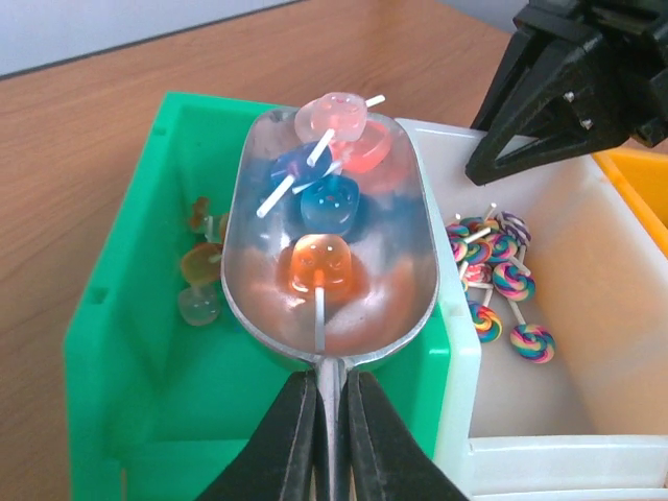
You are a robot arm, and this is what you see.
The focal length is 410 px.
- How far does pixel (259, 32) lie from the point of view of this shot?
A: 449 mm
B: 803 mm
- A
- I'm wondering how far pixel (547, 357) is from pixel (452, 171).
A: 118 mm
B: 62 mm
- A
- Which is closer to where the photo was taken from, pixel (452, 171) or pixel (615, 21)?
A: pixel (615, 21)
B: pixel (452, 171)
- A
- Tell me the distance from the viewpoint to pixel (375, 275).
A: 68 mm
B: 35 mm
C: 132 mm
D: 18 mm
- C
